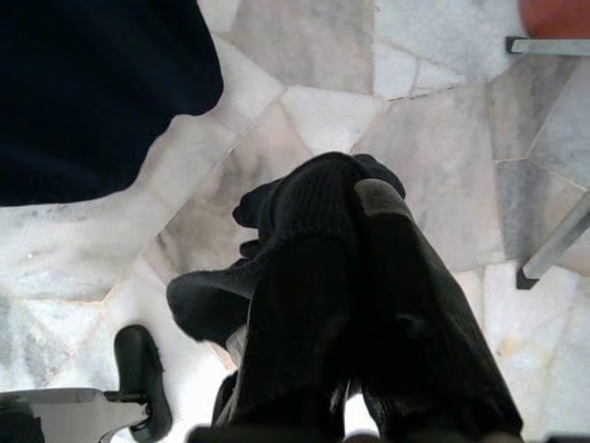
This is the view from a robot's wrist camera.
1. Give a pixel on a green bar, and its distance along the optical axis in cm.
I don't see any green bar in this image.
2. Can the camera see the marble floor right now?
Yep.
